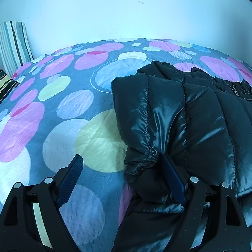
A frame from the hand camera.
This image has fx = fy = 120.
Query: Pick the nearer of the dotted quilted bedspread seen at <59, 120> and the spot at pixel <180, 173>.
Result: spot at pixel <180, 173>
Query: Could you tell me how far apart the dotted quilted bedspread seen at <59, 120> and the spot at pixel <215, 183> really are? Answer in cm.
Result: 22.7
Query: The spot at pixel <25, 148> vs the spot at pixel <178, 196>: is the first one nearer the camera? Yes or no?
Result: No.
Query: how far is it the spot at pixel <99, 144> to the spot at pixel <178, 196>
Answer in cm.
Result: 11.4
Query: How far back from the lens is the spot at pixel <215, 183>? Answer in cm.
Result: 7.4
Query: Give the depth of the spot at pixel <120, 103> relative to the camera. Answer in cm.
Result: 12.4
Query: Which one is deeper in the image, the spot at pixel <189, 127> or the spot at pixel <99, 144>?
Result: spot at pixel <99, 144>
